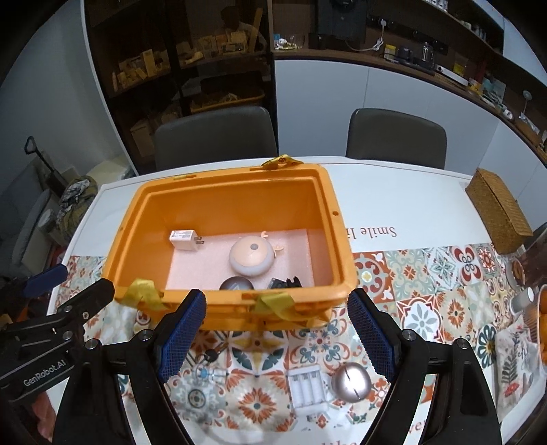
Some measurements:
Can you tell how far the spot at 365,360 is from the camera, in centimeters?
26 centimeters.

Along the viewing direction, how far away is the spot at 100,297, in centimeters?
10 centimeters.

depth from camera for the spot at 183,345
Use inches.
3 inches.

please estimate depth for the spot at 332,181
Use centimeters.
48 centimeters.

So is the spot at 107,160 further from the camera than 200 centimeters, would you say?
No.

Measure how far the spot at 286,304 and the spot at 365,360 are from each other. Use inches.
8 inches.

